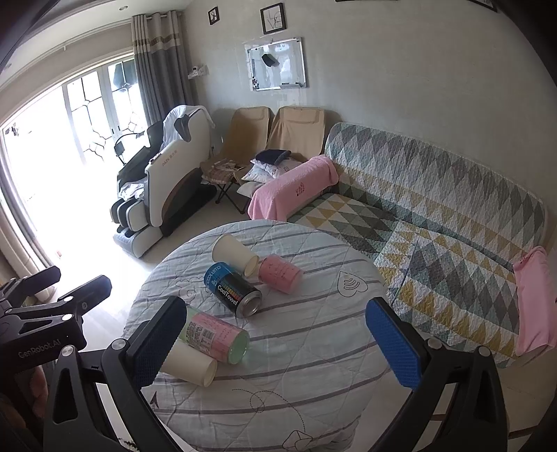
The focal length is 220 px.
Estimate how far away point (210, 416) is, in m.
0.240
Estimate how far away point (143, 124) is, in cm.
202.9
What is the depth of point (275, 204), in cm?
103.6
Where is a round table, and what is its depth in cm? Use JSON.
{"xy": [313, 382], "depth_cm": 27.7}
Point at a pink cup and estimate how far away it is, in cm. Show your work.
Location: (280, 273)
Edge pixels: (259, 263), (297, 283)
Span in the image = √((297 - 259)² + (283 - 263)²) = 43 px
Physical span ≈ 8.1 cm
Depth = focal length × physical span / span in the image = 220 × 8.1 / 43 = 41.4 cm
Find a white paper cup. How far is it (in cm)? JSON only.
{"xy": [188, 363], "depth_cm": 26.7}
